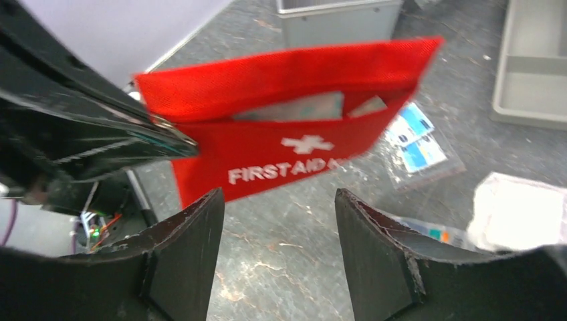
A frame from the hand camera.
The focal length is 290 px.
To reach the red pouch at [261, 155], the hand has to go left.
